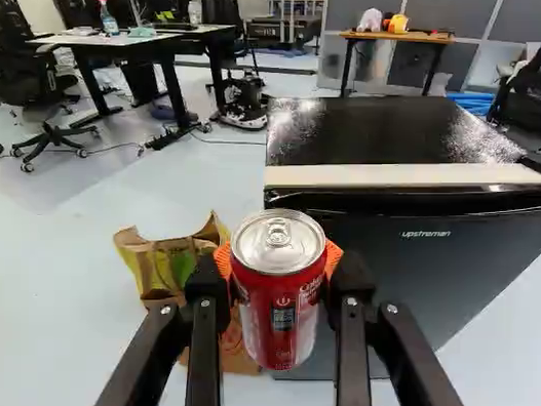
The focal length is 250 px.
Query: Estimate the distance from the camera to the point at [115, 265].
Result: 1.219 metres
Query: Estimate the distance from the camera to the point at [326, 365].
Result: 0.725 metres
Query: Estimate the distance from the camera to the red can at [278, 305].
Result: 0.144 metres
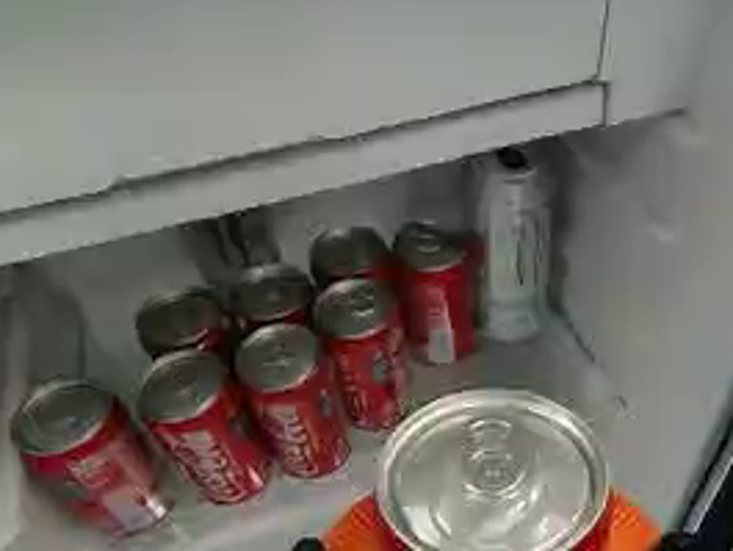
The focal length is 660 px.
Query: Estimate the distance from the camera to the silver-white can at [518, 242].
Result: 0.467 metres
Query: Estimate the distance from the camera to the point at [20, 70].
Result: 0.233 metres
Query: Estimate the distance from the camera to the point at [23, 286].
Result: 0.522 metres
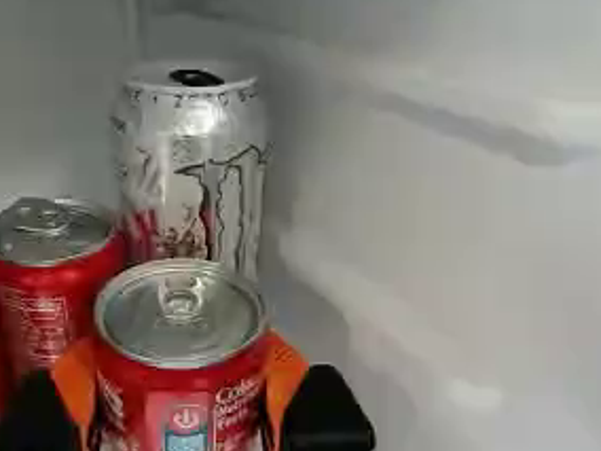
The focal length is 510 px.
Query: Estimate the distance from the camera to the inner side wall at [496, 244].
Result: 0.157 metres
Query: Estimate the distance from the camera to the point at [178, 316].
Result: 0.140 metres
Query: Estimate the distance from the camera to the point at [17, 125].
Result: 0.307 metres
